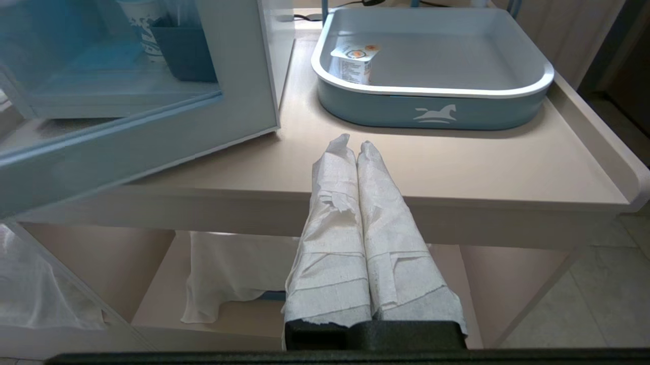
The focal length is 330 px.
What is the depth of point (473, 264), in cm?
80.9
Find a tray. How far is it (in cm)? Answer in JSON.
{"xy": [431, 108], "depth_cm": 44.6}
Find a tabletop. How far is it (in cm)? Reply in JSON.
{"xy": [457, 167], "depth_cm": 41.2}
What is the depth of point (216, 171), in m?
0.421
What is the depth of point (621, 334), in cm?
112.9
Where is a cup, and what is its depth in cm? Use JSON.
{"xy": [353, 64], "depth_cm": 49.2}
